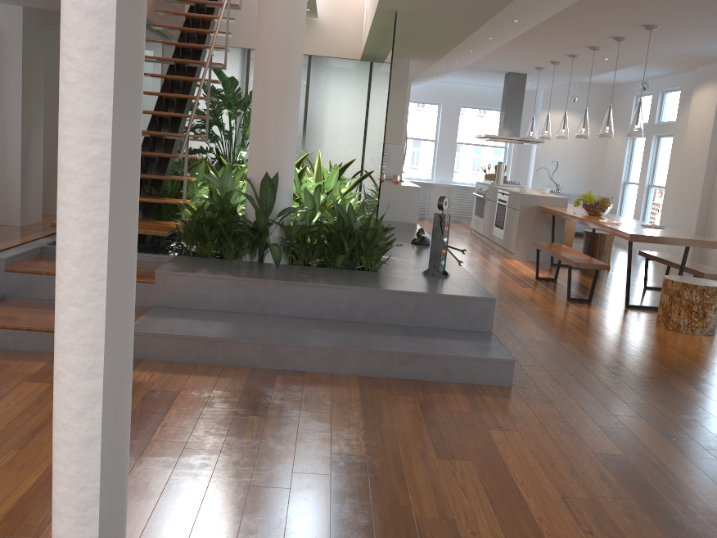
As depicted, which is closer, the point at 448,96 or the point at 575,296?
the point at 575,296

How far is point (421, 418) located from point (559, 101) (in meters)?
10.9

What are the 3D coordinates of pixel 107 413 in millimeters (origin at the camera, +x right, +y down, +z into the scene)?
(-384, 220, 1116)

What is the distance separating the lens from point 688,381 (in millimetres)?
4387

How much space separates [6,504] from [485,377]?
2.45 metres

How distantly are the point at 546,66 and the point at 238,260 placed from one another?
6.54 metres

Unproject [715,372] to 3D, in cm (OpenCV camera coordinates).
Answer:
(230, 67, 463)

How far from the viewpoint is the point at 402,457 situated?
293 cm

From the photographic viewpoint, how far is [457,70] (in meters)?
11.1

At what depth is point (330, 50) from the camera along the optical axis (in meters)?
8.95

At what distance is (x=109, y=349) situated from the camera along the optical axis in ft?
3.60

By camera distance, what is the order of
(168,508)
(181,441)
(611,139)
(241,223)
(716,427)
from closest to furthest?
(168,508), (181,441), (716,427), (241,223), (611,139)

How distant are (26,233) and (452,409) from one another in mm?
5801

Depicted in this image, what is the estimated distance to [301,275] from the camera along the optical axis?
4670 mm

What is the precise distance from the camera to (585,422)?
3523mm

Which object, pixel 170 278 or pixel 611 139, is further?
pixel 611 139

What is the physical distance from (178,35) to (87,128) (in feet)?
27.0

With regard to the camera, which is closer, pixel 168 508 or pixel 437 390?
pixel 168 508

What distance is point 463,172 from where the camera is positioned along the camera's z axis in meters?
13.9

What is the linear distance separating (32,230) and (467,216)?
815 cm

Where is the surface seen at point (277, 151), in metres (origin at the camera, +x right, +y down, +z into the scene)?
(-0.55, -0.80, 4.93)

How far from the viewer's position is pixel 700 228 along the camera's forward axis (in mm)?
9545

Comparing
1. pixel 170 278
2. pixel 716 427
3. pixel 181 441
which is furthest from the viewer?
pixel 170 278
